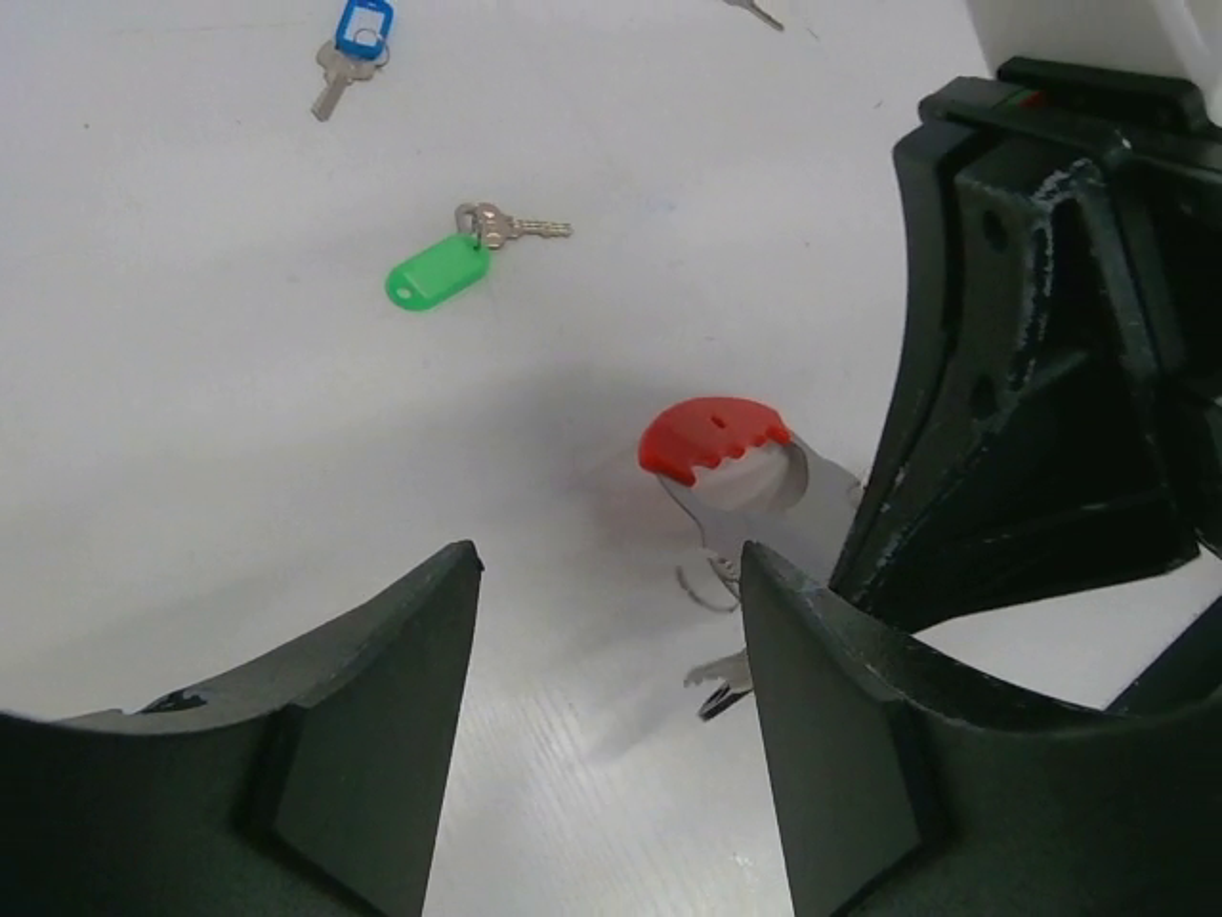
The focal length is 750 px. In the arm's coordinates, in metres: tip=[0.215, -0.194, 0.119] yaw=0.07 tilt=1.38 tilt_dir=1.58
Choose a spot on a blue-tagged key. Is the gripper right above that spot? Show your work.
Blue-tagged key: pixel (363, 33)
Going straight down, the gripper lands at: (505, 678)
Offset right in the image ≈ -0.091 m
Offset up in the image ≈ 0.293 m
Image right, in the arm's axes = (cos(yaw), sin(yaw)) = (cos(0.07), sin(0.07)) = (0.998, 0.070)
Image up, in the arm's axes = (-sin(yaw), cos(yaw)) = (-0.070, 0.998)
Move = offset right · image right + offset up · image up = -0.091 · (0.998, 0.070) + 0.293 · (-0.070, 0.998) = (-0.111, 0.286) m
Target = tip + move = (0.215, -0.194) + (-0.111, 0.286) = (0.104, 0.092) m
Length of the move = √((-0.111)² + 0.286²) = 0.307 m
Lined up (within 0.02 m)? 0.307 ≥ 0.02, so no
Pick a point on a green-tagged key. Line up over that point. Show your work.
Green-tagged key: pixel (434, 276)
Going straight down, the gripper lands at: (505, 678)
Offset right in the image ≈ -0.041 m
Offset up in the image ≈ 0.156 m
Image right, in the arm's axes = (cos(yaw), sin(yaw)) = (cos(0.07), sin(0.07)) = (0.998, 0.070)
Image up, in the arm's axes = (-sin(yaw), cos(yaw)) = (-0.070, 0.998)
Move = offset right · image right + offset up · image up = -0.041 · (0.998, 0.070) + 0.156 · (-0.070, 0.998) = (-0.052, 0.153) m
Target = tip + move = (0.215, -0.194) + (-0.052, 0.153) = (0.163, -0.041) m
Length of the move = √((-0.052)² + 0.153²) = 0.162 m
Already lined up (within 0.02 m)? 0.162 ≥ 0.02, so no
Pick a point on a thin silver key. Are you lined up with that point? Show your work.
Thin silver key: pixel (340, 67)
Going straight down, the gripper lands at: (505, 678)
Offset right in the image ≈ -0.098 m
Offset up in the image ≈ 0.267 m
Image right, in the arm's axes = (cos(yaw), sin(yaw)) = (cos(0.07), sin(0.07)) = (0.998, 0.070)
Image up, in the arm's axes = (-sin(yaw), cos(yaw)) = (-0.070, 0.998)
Move = offset right · image right + offset up · image up = -0.098 · (0.998, 0.070) + 0.267 · (-0.070, 0.998) = (-0.116, 0.260) m
Target = tip + move = (0.215, -0.194) + (-0.116, 0.260) = (0.099, 0.066) m
Length of the move = √((-0.116)² + 0.260²) = 0.285 m
Lined up (within 0.02 m)? 0.285 ≥ 0.02, so no
